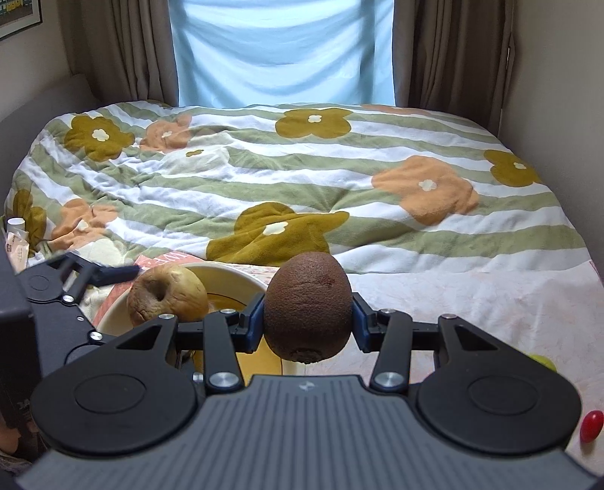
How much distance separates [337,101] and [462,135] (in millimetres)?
676

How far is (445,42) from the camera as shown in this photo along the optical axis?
3.001ft

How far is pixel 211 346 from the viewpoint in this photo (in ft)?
0.24

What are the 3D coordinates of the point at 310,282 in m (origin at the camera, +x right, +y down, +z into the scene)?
(0.003, 0.022, 0.123)

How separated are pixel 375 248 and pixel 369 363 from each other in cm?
35.1

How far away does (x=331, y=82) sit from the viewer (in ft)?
4.15

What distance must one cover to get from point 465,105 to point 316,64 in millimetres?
758

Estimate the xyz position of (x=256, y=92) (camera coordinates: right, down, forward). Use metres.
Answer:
(-0.251, -0.713, 1.311)

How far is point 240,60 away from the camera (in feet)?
3.93

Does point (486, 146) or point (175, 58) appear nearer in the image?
point (486, 146)

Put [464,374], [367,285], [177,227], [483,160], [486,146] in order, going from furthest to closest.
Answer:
[486,146] → [483,160] → [177,227] → [367,285] → [464,374]

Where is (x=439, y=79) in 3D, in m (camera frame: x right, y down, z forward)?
(0.618, -0.700, 1.054)

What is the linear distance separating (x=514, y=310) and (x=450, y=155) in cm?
68.9

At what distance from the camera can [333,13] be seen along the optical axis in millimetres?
1021

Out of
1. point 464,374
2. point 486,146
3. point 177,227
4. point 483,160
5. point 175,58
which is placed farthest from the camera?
point 175,58

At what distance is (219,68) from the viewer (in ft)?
4.03

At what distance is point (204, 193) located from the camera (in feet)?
2.34

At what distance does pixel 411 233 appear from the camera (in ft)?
1.92

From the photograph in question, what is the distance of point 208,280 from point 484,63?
1.42 metres

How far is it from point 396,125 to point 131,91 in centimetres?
128.1

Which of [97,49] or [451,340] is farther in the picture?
[97,49]

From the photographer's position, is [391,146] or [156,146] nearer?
[391,146]

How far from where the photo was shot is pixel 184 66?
47.75 inches
